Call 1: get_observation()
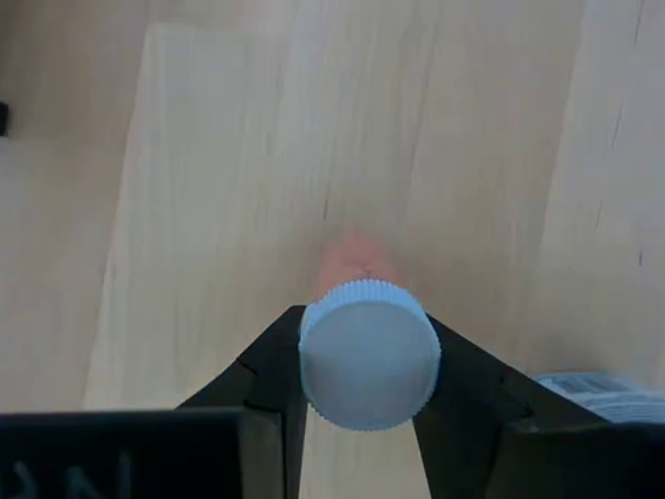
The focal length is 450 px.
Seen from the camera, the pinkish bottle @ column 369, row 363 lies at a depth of 8 centimetres.
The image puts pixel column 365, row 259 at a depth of 15 centimetres.
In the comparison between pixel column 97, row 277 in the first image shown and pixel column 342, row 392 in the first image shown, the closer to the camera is pixel column 342, row 392 in the first image shown.
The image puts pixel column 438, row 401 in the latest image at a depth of 8 centimetres.
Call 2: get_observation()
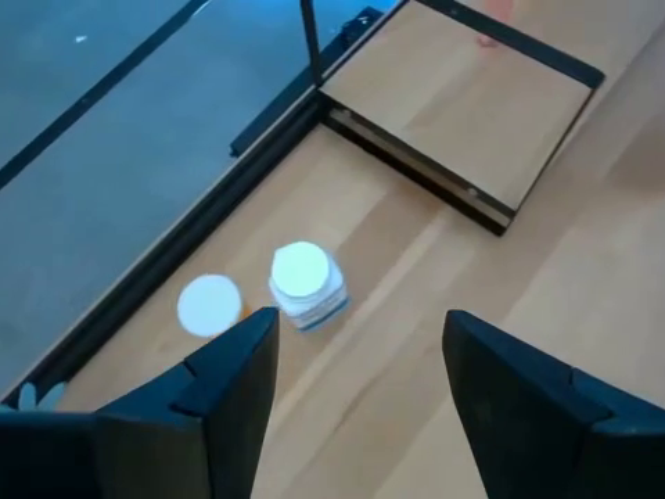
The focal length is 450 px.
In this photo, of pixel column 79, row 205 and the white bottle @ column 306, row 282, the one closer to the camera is the white bottle @ column 306, row 282.
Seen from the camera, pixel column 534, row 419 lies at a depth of 7 centimetres.
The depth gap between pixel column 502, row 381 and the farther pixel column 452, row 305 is 28 centimetres.
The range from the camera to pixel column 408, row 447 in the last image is 32 centimetres.
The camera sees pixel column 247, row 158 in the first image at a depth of 15 centimetres.
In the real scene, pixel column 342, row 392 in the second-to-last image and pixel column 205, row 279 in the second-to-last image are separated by 8 centimetres, point to point.
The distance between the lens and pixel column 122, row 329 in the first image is 15 centimetres.
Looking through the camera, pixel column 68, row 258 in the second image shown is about 136 centimetres away.
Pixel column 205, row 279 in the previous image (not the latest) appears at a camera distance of 15 centimetres.
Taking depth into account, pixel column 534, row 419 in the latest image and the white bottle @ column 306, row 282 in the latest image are 23 centimetres apart.
